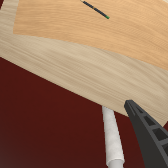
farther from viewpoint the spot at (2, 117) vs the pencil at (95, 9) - The spot at (2, 117).
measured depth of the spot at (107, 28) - 11.7 in.
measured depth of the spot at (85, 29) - 11.9 in.
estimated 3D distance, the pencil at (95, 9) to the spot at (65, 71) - 8.2 in.
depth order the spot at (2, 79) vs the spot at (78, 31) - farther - The spot at (2, 79).
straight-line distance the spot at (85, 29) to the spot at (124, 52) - 5.2 in.
